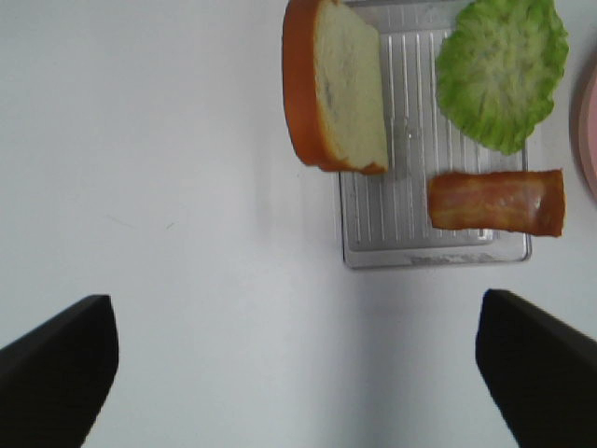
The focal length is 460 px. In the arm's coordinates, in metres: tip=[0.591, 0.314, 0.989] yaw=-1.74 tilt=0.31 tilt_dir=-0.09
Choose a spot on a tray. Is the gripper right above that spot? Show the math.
Tray: at (388, 231)
Spot straight below the gripper: (298, 225)
Error right in the picture ≈ 0.074 m
Error up in the picture ≈ -0.004 m
Picture right, in the arm's axes = (cos(yaw), sin(yaw)) = (cos(-1.74), sin(-1.74)) = (-0.168, -0.986)
Picture up, in the arm's axes = (-sin(yaw), cos(yaw)) = (0.986, -0.168)
Move = error right · picture right + error up · picture up = 0.074 · (-0.168, -0.986) + (-0.004) · (0.986, -0.168) = (-0.016, -0.072) m
New position = tip + move = (0.591, 0.314) + (-0.016, -0.072) = (0.575, 0.242) m
Distance to move = √((-0.016)² + (-0.072)²) = 0.074 m
Lined up (within 0.02 m)? 0.074 ≥ 0.02, so no
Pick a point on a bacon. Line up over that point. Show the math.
Bacon: at (515, 201)
Spot straight below the gripper: (298, 225)
Error right in the picture ≈ 0.156 m
Error up in the picture ≈ 0.025 m
Picture right, in the arm's axes = (cos(yaw), sin(yaw)) = (cos(-1.74), sin(-1.74)) = (-0.168, -0.986)
Picture up, in the arm's axes = (-sin(yaw), cos(yaw)) = (0.986, -0.168)
Move = error right · picture right + error up · picture up = 0.156 · (-0.168, -0.986) + 0.025 · (0.986, -0.168) = (-0.002, -0.158) m
New position = tip + move = (0.591, 0.314) + (-0.002, -0.158) = (0.589, 0.156) m
Distance to move = √((-0.002)² + (-0.158)²) = 0.158 m
Lined up to begin with (within 0.02 m)? 0.158 ≥ 0.02, so no
